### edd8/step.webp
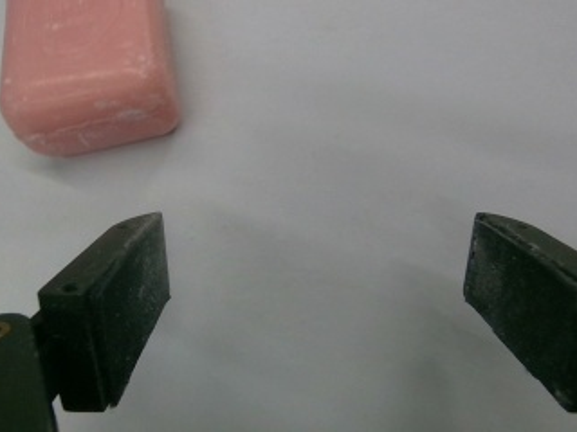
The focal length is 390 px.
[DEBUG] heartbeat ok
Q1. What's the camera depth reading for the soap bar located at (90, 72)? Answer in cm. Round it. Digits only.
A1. 12

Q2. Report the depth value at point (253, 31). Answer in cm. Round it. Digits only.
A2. 16

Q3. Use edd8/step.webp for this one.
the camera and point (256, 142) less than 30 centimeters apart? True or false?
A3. True.

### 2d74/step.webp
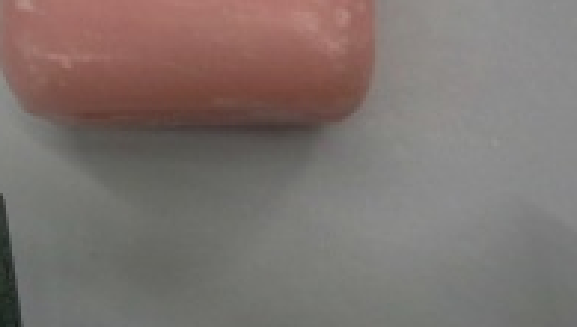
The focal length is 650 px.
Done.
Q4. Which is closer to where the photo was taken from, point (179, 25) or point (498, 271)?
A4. point (179, 25)

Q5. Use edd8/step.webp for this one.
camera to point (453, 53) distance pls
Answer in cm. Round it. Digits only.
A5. 15

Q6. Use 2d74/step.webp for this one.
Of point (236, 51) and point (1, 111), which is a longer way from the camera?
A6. point (1, 111)

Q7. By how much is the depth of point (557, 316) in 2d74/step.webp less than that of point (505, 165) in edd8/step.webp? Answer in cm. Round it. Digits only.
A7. 2

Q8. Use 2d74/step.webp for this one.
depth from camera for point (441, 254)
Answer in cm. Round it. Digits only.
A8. 11

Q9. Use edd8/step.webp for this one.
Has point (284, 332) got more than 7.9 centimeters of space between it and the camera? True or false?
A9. True.

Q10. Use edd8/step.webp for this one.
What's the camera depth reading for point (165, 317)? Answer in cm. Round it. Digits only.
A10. 12

